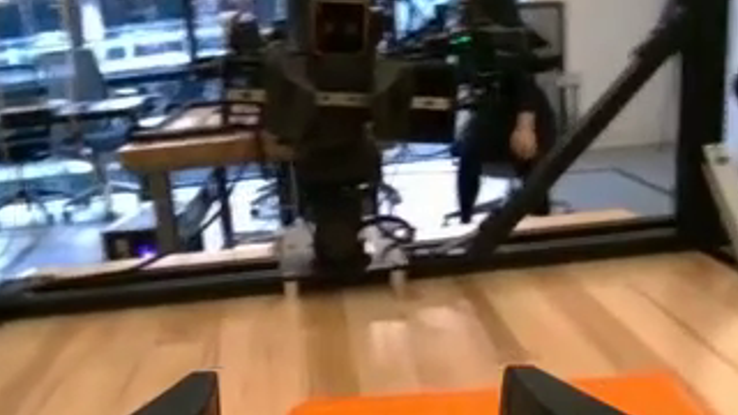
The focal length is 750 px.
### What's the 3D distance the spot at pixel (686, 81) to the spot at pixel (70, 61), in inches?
About 152.8 in.

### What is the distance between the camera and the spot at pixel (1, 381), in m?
About 0.594 m.

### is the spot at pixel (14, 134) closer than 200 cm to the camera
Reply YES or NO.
NO.

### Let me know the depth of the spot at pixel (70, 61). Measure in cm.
About 404.5 cm.

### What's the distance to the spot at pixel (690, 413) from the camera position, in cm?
About 36.2 cm.

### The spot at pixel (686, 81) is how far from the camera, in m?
About 0.759 m.

